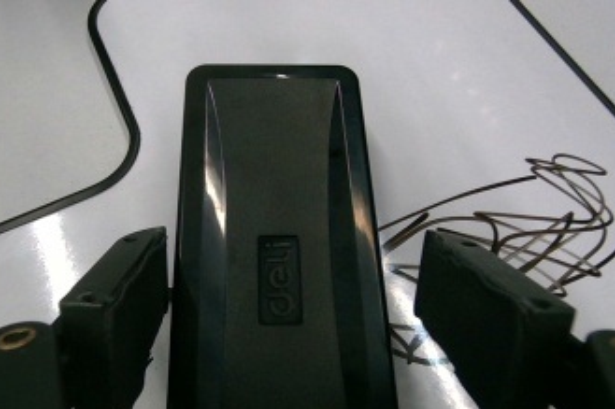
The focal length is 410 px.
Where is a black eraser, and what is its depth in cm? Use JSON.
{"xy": [281, 187], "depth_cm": 10.2}
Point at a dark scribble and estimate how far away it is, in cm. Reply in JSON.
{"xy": [539, 213], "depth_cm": 13.2}
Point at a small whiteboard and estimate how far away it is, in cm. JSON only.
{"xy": [457, 103], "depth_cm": 14.7}
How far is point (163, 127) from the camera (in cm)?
14.3
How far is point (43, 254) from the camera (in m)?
0.127
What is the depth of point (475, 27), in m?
0.160
